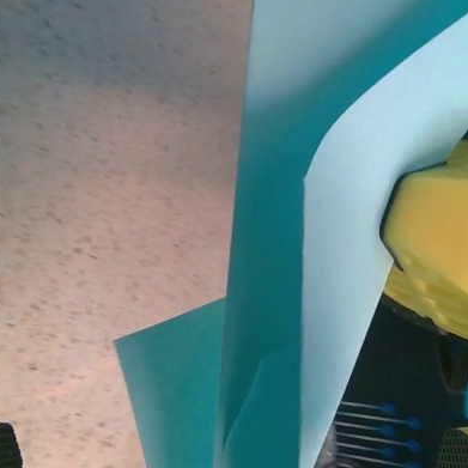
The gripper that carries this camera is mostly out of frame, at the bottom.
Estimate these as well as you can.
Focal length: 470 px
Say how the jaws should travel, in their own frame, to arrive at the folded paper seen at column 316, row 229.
Right 0.015 m, up 0.043 m, forward 0.010 m
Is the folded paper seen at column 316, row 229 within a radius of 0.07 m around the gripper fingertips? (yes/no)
Yes
